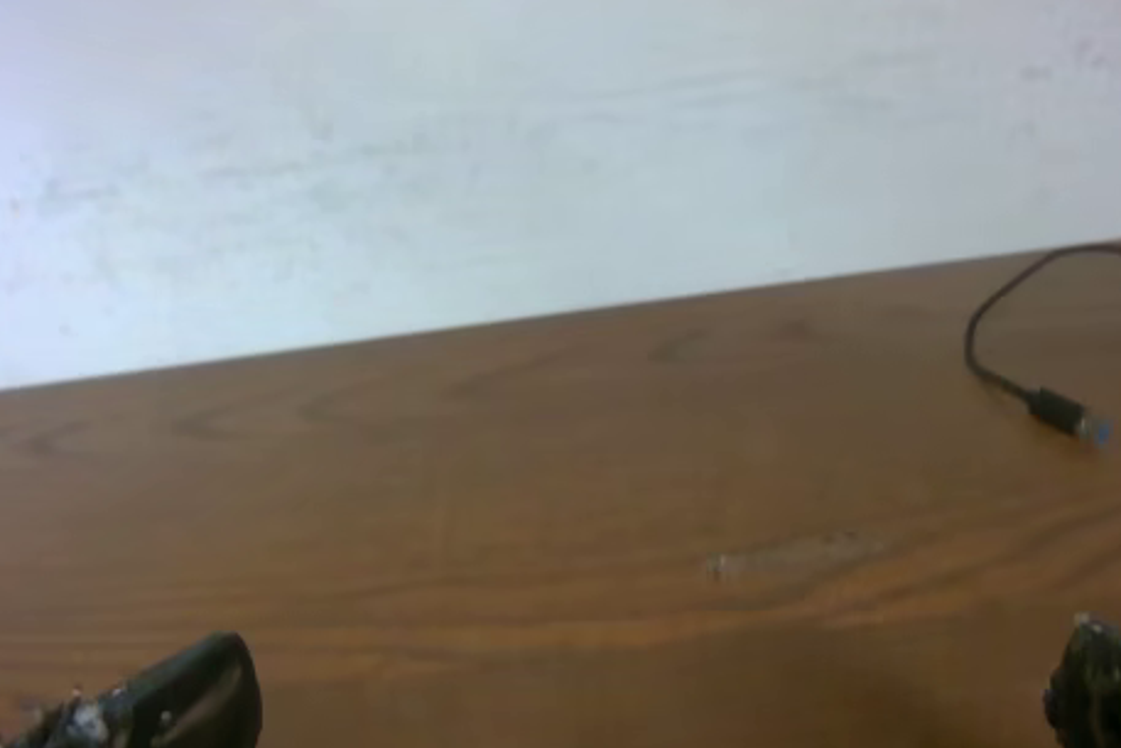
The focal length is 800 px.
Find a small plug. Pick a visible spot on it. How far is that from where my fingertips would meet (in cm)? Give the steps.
Where the fingertips would meet: at (638, 713), depth ≈ 9.5 cm
Small plug: at (1065, 413), depth ≈ 40.8 cm
Forward = object depth - fingertip depth = 40.8 - 9.5 = 31.3 cm
Right of the fingertips ≈ 21.9 cm
Down from the fingertips ≈ -3.9 cm
Straight-line distance = √(forward² + right² + down²) = √(31.3² + 21.9² + (-3.9)²) = 38.4 cm
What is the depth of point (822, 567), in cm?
34.9
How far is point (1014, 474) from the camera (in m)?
0.39
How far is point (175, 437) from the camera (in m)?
0.54
